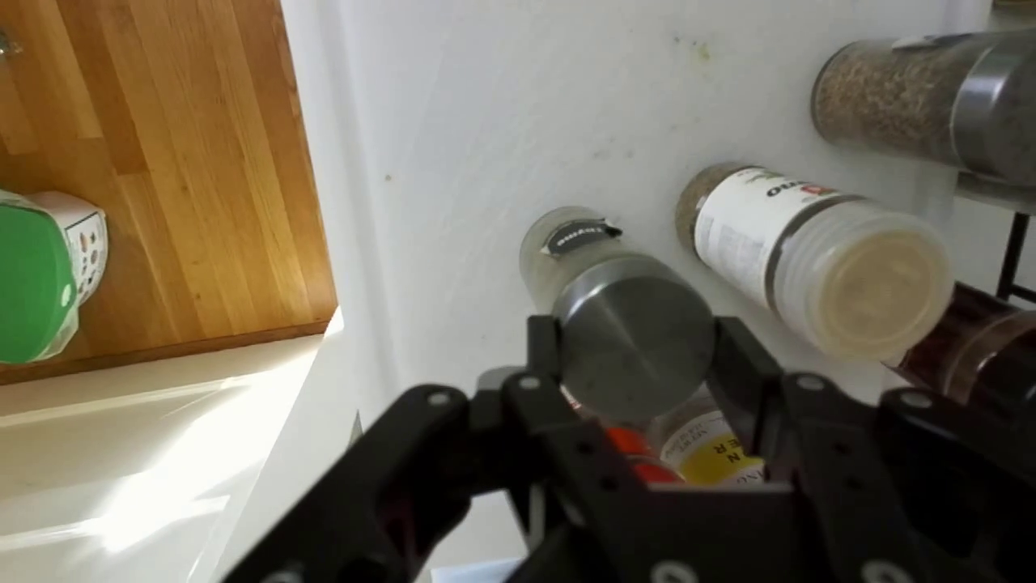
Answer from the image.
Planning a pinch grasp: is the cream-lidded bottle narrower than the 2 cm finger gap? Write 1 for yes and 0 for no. 0
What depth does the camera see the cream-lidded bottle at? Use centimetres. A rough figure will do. ~16 cm
